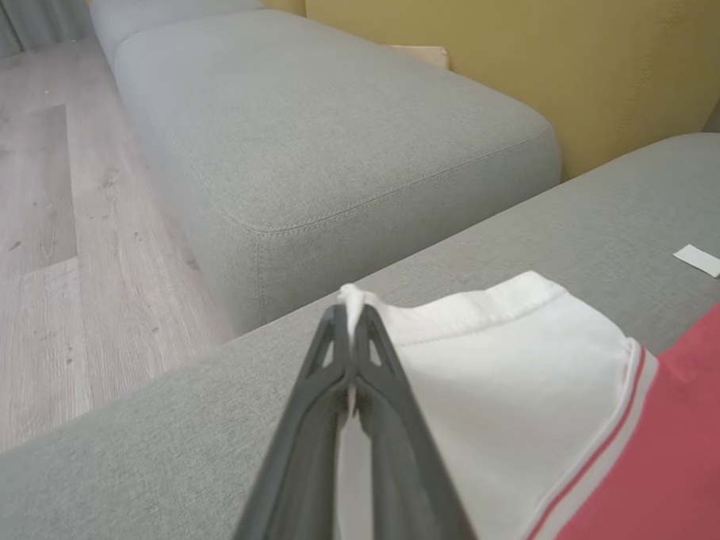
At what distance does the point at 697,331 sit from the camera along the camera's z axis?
246mm

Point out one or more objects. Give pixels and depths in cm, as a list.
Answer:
- yellow wall (555, 51): 63.1 cm

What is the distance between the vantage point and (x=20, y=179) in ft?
3.927

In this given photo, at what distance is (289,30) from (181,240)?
0.583 metres

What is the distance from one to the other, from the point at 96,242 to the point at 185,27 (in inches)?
24.15

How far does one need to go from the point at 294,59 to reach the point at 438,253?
60.1 centimetres

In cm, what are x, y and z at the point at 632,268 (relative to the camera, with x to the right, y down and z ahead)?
(21.5, -0.1, 30.7)

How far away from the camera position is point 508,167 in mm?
566

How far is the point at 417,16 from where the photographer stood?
2.840 ft

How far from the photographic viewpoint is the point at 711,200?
1.254 feet

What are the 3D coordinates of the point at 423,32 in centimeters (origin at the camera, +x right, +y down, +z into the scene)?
(13.9, -52.5, 86.8)

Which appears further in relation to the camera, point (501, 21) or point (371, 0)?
point (371, 0)

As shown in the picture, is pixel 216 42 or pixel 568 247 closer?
pixel 568 247

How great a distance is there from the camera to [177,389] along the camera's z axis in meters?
0.262

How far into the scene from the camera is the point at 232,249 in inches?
18.02

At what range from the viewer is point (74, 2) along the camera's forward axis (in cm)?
249.9

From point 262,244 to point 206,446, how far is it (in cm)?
25.8

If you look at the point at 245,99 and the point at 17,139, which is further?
the point at 17,139
